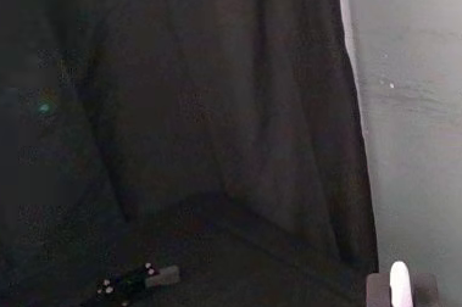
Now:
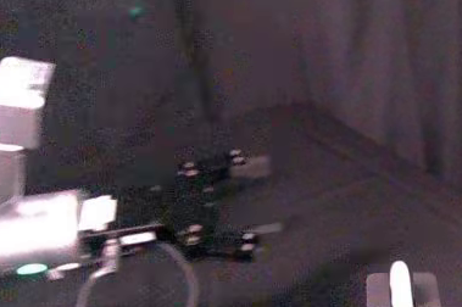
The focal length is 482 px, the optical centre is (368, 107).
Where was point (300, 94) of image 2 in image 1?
[212, 184]
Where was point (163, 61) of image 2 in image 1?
[74, 169]
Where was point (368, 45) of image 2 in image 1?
[273, 135]
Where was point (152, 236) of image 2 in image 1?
out of view
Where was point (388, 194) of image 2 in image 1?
[291, 280]
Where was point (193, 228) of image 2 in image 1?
out of view
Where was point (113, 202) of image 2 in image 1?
out of view
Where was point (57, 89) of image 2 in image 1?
out of view
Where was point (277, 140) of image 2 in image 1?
[190, 235]
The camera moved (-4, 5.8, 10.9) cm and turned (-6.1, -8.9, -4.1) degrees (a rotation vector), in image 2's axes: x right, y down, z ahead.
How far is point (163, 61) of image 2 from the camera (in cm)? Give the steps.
In image 1: (74, 169)
Lens distortion: small
Corrected for the turn = (74, 169) rotated by (6.1, 8.9, 4.1) degrees = (168, 98)
Parallax in y = 98 - 61 = 37 px
Pixels from centre = 98 - 107 = -9 px
Depth = (focal length * move down - pixels from centre * move ahead) / parallax = (482 * 5.8 - (-9) * 10.9) / 37 = (2795.6 - (-98.1)) / 37 = 2893.7 / 37 = 78.2 cm
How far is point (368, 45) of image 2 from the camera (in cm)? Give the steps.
In image 1: (273, 135)
Lens distortion: small
Corrected for the turn = (273, 135) rotated by (6.1, 8.9, 4.1) degrees = (349, 79)
Parallax in y = 79 - 45 = 34 px
Pixels from centre = 79 - 107 = -28 px
Depth = (focal length * move down - pixels from centre * move ahead) / parallax = (482 * 5.8 - (-28) * 10.9) / 34 = (2795.6 - (-305.2)) / 34 = 3100.8 / 34 = 91.2 cm
